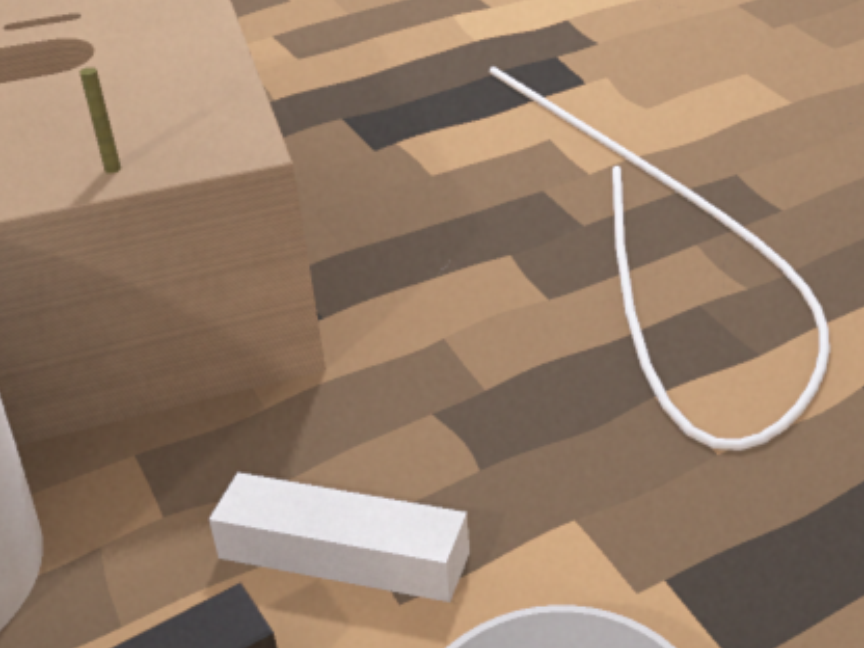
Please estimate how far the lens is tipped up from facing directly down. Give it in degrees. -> 51°.
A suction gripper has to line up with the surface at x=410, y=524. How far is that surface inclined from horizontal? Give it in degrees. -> 0°.
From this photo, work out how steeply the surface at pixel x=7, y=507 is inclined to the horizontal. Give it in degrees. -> 89°.
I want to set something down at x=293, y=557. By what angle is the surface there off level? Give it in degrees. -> 90°.
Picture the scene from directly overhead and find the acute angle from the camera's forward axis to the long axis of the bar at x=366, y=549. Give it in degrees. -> 68°.
